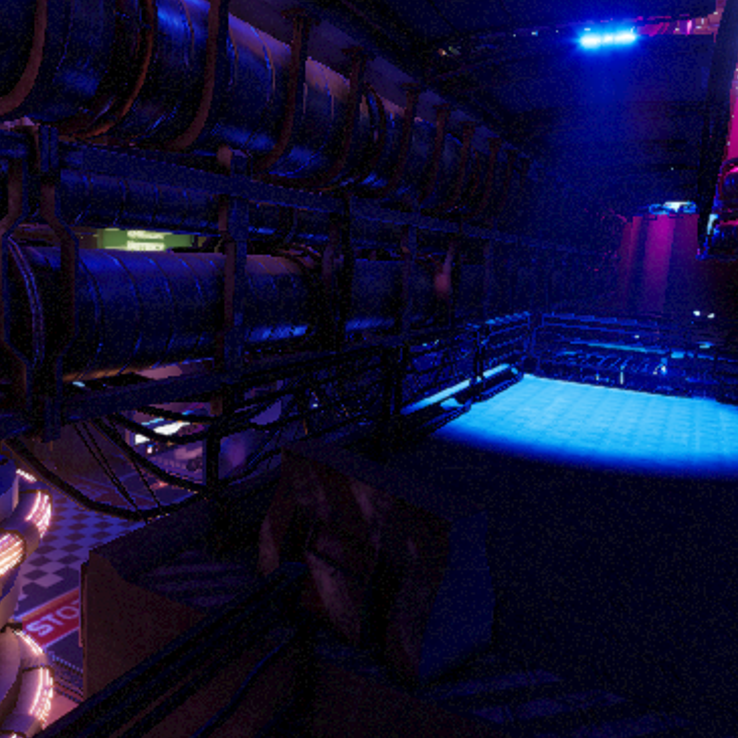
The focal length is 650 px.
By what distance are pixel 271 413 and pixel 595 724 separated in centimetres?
2696

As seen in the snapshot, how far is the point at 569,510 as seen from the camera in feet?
19.4

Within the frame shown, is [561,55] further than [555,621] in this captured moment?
Yes

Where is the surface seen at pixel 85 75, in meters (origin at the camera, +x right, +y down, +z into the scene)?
(-2.53, -2.62, 5.65)

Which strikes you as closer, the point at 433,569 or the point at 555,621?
the point at 433,569

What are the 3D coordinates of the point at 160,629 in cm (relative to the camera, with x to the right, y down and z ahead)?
(-131, 163, 406)

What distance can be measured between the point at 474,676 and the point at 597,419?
6.67 metres

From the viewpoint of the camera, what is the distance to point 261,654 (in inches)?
146

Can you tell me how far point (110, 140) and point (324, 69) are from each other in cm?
334

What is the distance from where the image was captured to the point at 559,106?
46.0 feet

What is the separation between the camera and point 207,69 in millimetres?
6666

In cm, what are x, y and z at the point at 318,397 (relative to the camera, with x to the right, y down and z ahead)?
(-96, 51, 1203)

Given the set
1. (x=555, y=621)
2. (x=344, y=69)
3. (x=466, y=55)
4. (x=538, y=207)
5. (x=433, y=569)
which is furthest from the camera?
(x=538, y=207)

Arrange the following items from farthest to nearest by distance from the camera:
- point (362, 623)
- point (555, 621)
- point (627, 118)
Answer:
point (627, 118) → point (555, 621) → point (362, 623)

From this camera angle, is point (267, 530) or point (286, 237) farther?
point (286, 237)

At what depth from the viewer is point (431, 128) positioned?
1273cm

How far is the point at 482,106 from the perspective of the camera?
13.0 metres

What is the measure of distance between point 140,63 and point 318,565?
4948 mm

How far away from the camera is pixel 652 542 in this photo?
5348 mm

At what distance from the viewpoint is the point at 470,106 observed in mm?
12949

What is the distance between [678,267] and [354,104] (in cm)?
4207

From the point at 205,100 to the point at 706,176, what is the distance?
5.37 metres

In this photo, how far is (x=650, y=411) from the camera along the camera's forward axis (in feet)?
33.7
